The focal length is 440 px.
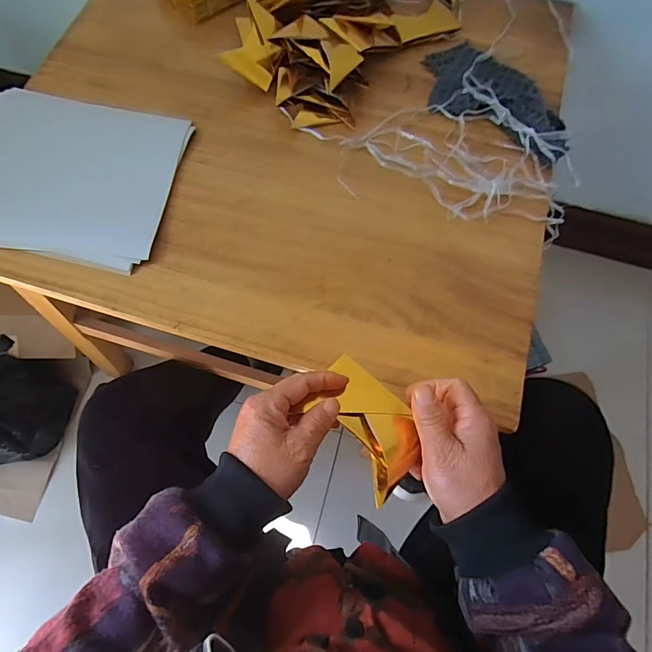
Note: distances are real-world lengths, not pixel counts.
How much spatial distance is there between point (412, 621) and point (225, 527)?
16.8 centimetres

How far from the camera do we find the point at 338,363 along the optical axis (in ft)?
1.189

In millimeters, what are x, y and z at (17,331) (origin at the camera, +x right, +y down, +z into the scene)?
(-613, 11, 811)

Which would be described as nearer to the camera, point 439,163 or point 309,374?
point 309,374

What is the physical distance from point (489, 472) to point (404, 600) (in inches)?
5.00

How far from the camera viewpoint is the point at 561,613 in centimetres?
26.1

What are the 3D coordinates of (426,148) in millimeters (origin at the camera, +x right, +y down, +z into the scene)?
(113, -204, 557)

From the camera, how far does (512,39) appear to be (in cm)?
68.1

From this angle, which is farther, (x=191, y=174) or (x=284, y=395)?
(x=191, y=174)

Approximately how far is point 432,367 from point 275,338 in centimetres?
16.1

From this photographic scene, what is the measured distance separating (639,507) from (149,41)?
112.0 cm

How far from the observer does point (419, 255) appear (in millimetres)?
511

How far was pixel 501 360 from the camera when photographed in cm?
46.4

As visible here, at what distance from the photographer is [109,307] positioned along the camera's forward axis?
0.444 meters

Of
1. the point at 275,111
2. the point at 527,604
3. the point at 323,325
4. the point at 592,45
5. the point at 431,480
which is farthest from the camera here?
the point at 592,45

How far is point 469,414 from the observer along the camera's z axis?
1.088 feet

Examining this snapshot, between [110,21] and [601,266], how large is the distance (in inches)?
39.33

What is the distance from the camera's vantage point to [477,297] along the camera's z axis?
493 mm

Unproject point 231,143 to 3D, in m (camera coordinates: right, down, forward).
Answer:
(-0.119, -0.221, 0.554)

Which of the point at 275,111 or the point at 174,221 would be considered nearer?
the point at 174,221

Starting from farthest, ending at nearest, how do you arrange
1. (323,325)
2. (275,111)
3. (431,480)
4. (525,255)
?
(275,111) → (525,255) → (323,325) → (431,480)

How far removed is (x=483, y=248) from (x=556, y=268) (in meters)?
0.562

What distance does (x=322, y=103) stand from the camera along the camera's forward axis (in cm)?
57.4
